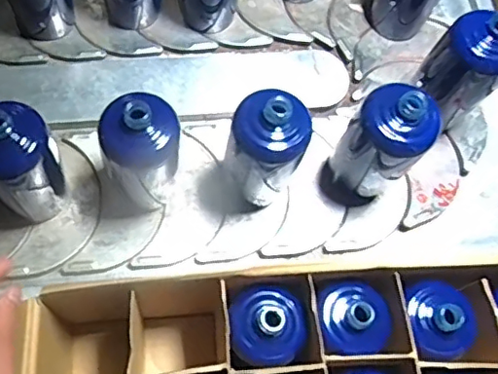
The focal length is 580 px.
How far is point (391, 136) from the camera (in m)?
0.61
